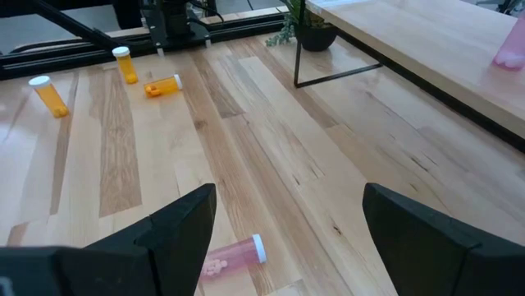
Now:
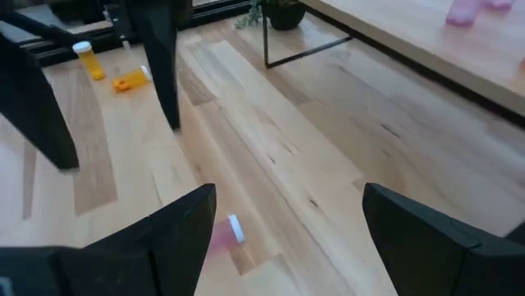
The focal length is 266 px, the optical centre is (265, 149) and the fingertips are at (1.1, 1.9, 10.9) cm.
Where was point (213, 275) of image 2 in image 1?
[232, 294]
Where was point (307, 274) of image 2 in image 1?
out of view
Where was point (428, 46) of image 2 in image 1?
[468, 83]
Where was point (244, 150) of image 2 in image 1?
[269, 167]
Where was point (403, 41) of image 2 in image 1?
[436, 73]
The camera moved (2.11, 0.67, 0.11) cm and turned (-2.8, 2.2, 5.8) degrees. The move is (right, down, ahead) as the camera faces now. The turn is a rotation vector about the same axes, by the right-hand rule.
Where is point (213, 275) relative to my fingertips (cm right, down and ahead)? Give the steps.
Same point in image 1: (232, 294)
Lens distortion: small
With the camera's turn undone = (232, 294) rotated by (2.8, -2.2, -5.8) degrees = (236, 281)
Shift in x = 236 - 213 = 23 px
Pixels from centre = 236 - 265 = -29 px
Depth = (focal length * move right - pixels from centre * move ahead) / shift = (266 * 2.11 - (-29) * 0.11) / 23 = (561.26 - (-3.19)) / 23 = 564.45 / 23 = 24.5 cm
Right of the camera = (x - centre x) * depth / focal length = (213 - 265) * 24.5 / 266 = -4.8 cm
Down from the camera = (y - centre y) * depth / focal length = (275 - 149) * 24.5 / 266 = 11.6 cm
From the fingertips = (right, down, depth) - fingertips = (-4.8, 11.6, 24.5) - (1.1, 1.9, 10.9) = (-5.9, 9.7, 13.6) cm
Between the fingers? no
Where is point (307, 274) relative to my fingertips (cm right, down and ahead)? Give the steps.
Same point in image 1: out of view, so can't triangulate
Estimated depth ~ 23.8 cm
Right of the camera = (x - centre x) * depth / focal length = (307 - 265) * 23.8 / 266 = 3.8 cm
Down from the camera = (y - centre y) * depth / focal length = (274 - 149) * 23.8 / 266 = 11.2 cm
From the fingertips = (right, down, depth) - fingertips = (3.8, 11.2, 23.8) - (1.1, 1.9, 10.9) = (2.7, 9.3, 12.9) cm
Between the fingers? no
